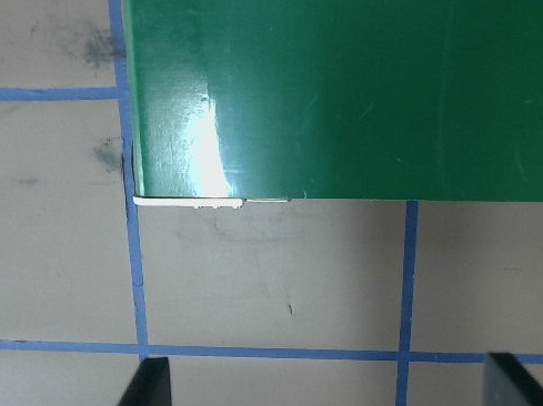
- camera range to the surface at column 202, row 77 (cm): 35.1
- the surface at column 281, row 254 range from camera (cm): 45.2
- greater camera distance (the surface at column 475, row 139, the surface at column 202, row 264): surface at column 202, row 264
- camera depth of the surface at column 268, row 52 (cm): 34.2
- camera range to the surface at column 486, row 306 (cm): 44.9
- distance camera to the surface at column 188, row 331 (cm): 48.1
